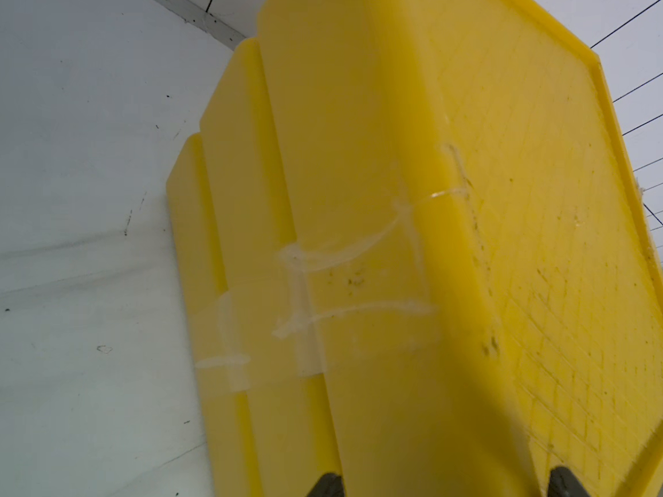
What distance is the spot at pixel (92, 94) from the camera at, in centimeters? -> 29.2 cm
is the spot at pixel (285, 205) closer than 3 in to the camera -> no
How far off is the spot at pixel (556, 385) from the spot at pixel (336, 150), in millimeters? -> 93 mm
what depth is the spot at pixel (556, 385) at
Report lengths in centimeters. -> 10.3 cm
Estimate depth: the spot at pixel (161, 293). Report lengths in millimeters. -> 273 mm
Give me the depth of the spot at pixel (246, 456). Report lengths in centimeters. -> 19.6 cm
